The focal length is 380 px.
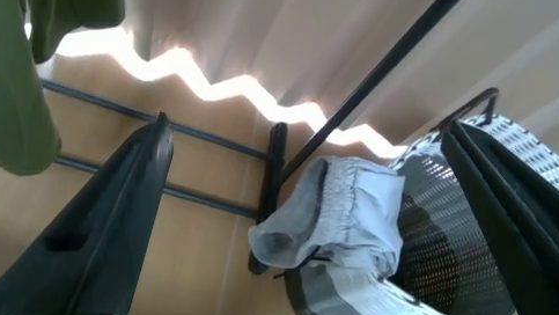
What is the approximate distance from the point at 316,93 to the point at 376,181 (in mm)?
569

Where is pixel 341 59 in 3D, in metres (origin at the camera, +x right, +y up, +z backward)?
(0.144, 0.224, -0.857)

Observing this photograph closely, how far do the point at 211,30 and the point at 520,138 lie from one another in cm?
65.9

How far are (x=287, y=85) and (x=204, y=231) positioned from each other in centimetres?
40.9

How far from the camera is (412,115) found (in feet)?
3.33

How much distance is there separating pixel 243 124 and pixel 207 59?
18.7 centimetres

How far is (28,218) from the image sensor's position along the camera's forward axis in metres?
0.72

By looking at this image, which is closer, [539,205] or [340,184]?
[539,205]

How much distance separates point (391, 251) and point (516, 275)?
1.061ft

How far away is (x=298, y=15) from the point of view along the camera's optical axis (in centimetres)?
77.0

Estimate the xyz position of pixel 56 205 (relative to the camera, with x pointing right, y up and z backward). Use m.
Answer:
(-0.439, -0.095, -0.746)

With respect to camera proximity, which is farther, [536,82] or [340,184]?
[536,82]

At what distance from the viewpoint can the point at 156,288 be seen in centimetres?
75.1

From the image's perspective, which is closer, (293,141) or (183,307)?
(183,307)

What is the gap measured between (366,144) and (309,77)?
0.32 metres

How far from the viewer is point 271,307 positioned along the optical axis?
820 millimetres

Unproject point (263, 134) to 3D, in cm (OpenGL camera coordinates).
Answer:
(-4.1, 6.0, -99.7)

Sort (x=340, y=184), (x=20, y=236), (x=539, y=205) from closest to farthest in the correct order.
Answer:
(x=539, y=205) < (x=340, y=184) < (x=20, y=236)

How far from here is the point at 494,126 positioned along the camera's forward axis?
657 mm

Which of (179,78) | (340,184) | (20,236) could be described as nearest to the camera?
(340,184)

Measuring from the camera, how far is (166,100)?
0.93m

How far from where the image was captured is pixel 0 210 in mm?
703

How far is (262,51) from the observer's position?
0.87 metres
